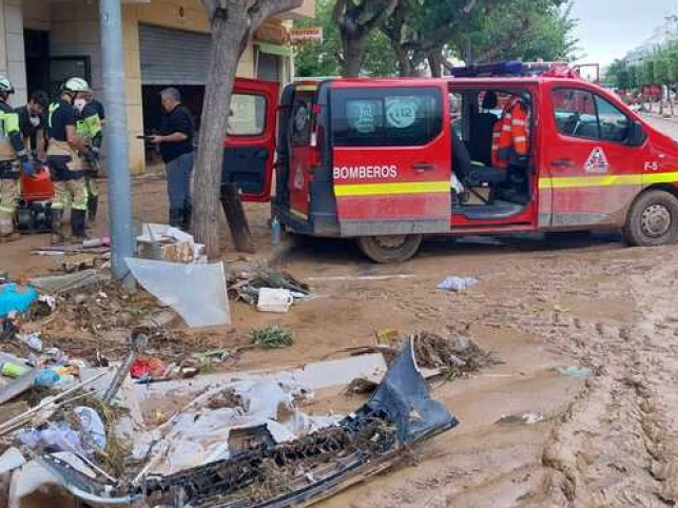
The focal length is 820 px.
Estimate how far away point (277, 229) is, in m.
9.227
